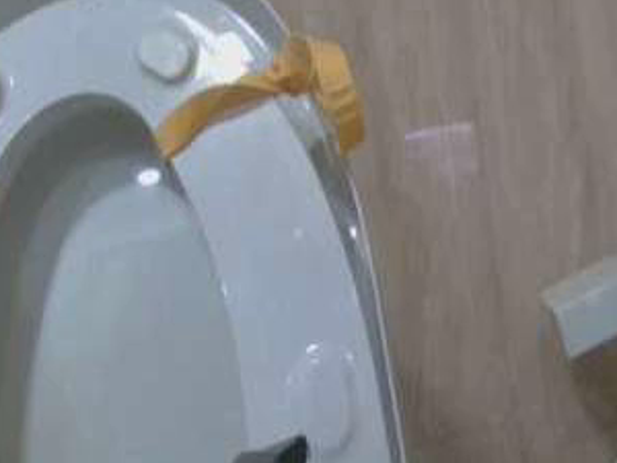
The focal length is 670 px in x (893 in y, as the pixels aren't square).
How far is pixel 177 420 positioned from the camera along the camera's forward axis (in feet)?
1.56

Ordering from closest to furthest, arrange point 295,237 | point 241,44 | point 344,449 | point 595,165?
point 344,449
point 295,237
point 241,44
point 595,165

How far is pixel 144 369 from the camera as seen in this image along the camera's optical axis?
0.49 meters

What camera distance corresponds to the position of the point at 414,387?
70.5 cm

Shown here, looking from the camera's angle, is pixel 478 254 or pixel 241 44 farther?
pixel 478 254

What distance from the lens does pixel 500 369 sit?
681 millimetres

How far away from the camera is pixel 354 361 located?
15.03 inches

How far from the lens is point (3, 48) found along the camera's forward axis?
507mm

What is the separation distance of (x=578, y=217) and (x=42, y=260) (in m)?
0.49

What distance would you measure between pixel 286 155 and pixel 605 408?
42.8 cm

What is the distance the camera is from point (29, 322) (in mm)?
501

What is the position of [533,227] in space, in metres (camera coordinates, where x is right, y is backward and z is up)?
(0.238, -0.677, 0.004)

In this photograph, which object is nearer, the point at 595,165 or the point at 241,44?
the point at 241,44

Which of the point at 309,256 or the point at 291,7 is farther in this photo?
the point at 291,7

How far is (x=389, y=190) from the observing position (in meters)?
0.71

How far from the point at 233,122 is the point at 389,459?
19.0 cm

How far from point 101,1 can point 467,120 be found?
0.37 m

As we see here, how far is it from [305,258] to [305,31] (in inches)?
14.52

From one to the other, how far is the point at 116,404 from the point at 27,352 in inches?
2.60

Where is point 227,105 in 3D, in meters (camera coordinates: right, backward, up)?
(-0.049, -0.445, 0.060)

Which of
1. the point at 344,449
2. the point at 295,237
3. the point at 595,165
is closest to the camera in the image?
the point at 344,449

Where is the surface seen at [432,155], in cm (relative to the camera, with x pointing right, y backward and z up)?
(13.4, -70.5, 6.2)

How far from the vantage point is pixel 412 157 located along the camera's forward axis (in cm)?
70.9
